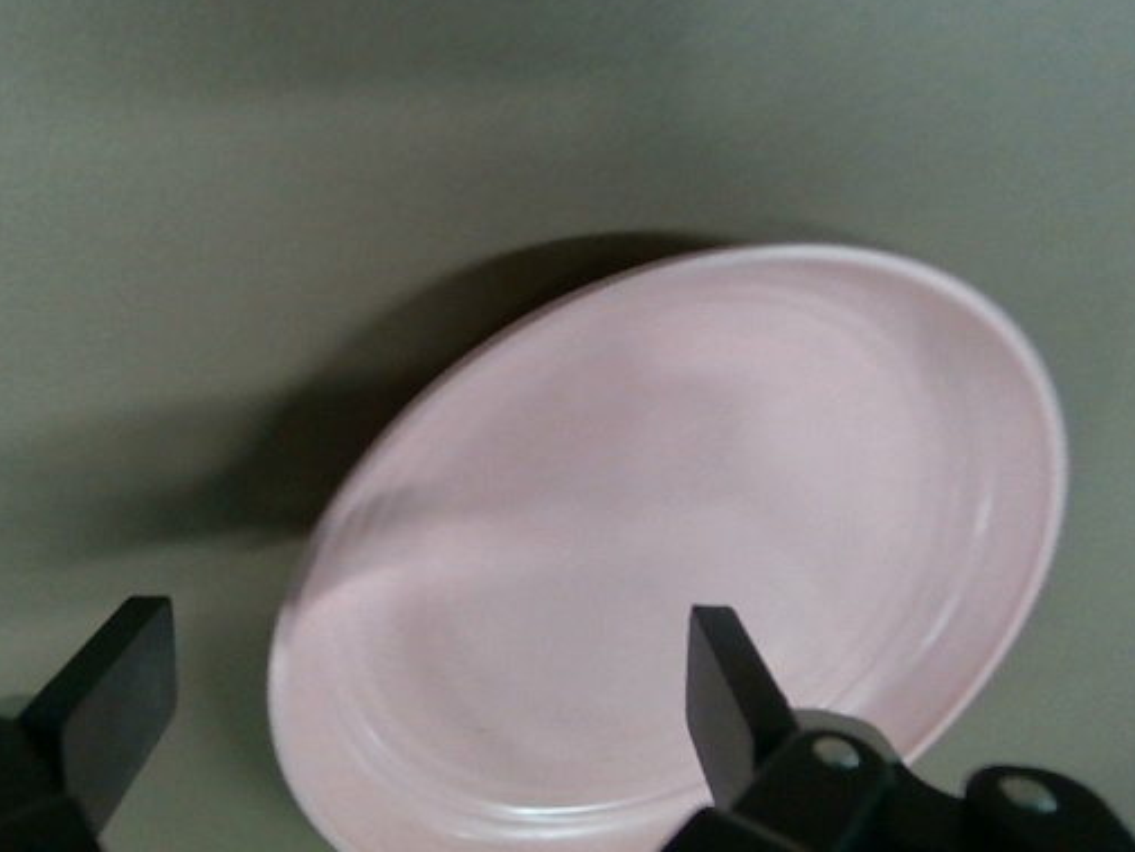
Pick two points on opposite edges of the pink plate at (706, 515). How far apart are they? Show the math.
Physical span ≈ 19.8 cm
Opposite edges: (268, 691), (1060, 415)
Span in the image = √((1060 − 268)² + (691 − 415)²) = 839 px
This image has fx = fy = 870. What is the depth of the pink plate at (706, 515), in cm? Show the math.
Distance from the camera = focal length × physical span ÷ span in the image = 870 × 19.8 ÷ 839 = 20.5 cm
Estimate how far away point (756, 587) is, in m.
0.236
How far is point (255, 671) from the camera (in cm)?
20.8
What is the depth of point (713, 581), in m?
0.231
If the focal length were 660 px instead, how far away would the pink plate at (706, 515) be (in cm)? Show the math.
Distance from the camera = focal length × physical span ÷ span in the image = 660 × 19.8 ÷ 839 = 15.6 cm
